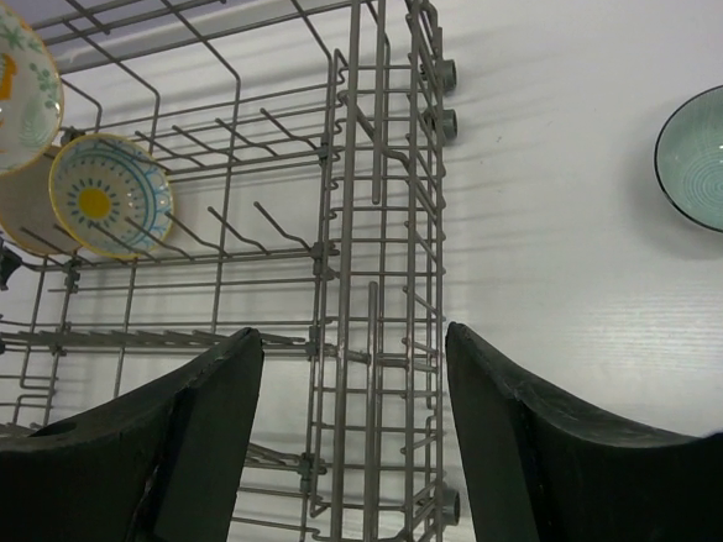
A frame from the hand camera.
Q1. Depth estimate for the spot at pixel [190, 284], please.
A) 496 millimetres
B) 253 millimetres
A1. A

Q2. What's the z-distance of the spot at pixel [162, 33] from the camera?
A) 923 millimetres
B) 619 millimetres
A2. B

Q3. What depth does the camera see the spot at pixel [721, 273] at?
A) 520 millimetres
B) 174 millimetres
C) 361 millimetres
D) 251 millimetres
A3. C

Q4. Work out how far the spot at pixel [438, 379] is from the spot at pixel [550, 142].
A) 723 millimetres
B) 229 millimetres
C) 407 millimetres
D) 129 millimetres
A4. B

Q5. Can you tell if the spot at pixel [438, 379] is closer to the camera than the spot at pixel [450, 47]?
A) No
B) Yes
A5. B

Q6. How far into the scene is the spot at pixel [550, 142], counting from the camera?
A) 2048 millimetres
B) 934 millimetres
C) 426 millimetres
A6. C

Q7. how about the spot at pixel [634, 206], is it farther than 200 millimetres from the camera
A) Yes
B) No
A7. A

